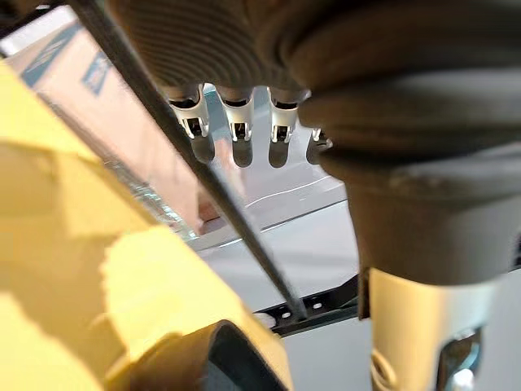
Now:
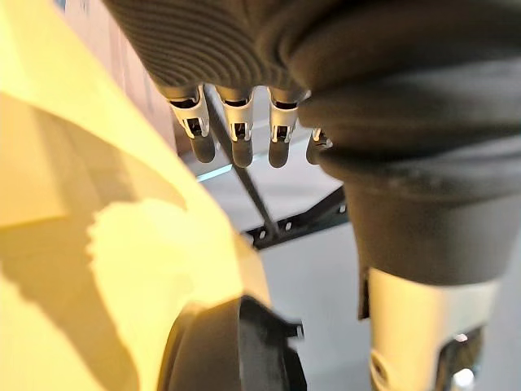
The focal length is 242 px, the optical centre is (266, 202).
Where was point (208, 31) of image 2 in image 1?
on the gripper
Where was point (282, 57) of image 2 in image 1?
on the gripper
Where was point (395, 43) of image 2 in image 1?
on the gripper
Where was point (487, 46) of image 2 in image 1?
on the gripper
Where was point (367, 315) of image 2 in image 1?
on the gripper
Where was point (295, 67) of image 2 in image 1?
on the gripper
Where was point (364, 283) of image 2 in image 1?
on the gripper
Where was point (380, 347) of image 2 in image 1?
on the gripper
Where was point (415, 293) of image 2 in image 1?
on the gripper
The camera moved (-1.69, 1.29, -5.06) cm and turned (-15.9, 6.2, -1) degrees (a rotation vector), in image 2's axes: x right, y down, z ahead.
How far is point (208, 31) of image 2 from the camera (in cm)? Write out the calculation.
Same point in image 1: it moves with the camera, so can't triangulate
Depth by eye ≈ 6.3 cm
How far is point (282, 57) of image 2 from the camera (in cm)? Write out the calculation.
Same point in image 1: it moves with the camera, so can't triangulate
Depth by eye ≈ 6.3 cm
